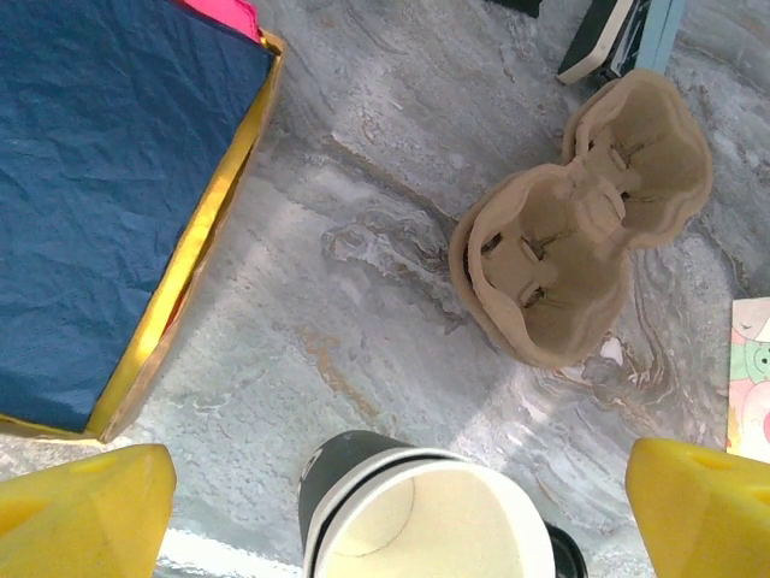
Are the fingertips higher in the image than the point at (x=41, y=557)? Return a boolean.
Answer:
true
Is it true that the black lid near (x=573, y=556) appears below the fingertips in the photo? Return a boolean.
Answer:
true
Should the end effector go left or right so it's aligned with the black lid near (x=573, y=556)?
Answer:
right
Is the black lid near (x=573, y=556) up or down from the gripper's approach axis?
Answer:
down
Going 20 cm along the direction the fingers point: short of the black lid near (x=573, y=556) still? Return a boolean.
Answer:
false
